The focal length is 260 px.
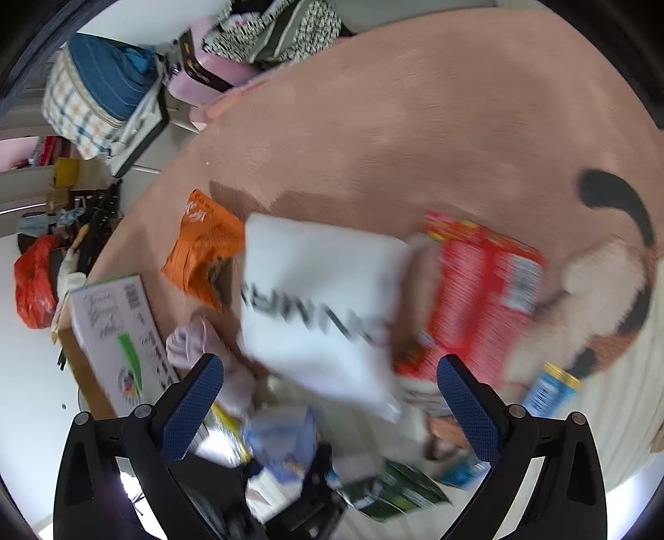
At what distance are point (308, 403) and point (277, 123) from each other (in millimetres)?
227

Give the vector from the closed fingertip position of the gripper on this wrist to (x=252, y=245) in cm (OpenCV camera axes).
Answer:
(-4.8, -5.8, 1.8)

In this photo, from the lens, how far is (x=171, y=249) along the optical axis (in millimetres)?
222

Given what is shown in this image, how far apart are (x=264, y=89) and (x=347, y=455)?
331 mm

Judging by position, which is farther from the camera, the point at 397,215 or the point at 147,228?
the point at 147,228

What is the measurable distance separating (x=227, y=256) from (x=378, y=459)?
0.22m

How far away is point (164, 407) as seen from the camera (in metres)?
0.07

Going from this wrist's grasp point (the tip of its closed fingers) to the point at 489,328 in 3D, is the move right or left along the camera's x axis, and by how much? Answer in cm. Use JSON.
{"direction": "right", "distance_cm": 9.3}

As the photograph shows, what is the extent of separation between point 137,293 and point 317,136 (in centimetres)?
29.2

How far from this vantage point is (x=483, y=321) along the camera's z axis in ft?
0.42

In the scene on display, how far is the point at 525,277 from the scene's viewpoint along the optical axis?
120 millimetres

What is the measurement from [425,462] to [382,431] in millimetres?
60

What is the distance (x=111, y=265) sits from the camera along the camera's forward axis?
0.932 ft

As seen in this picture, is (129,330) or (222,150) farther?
(129,330)

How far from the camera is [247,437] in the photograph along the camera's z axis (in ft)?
0.56

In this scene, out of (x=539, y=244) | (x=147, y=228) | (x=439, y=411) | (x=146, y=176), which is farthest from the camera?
(x=146, y=176)

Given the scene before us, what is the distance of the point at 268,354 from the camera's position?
151mm

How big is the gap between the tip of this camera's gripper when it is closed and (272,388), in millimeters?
116

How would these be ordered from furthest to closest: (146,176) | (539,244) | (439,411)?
(146,176) > (439,411) > (539,244)

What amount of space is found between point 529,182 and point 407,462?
0.24 m

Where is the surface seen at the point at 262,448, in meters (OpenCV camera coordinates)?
(-0.053, 0.132, 0.166)

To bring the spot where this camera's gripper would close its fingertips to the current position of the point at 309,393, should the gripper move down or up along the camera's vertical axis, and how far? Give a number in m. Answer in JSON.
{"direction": "down", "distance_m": 0.058}

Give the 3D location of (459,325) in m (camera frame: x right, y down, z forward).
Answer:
(0.075, 0.026, 0.134)

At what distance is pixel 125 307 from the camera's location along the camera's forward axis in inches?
9.66

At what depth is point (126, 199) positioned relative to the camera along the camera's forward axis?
1.33 meters

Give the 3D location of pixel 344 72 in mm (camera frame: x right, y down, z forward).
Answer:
(10, -148, 136)

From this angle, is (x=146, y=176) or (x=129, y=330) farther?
(x=146, y=176)
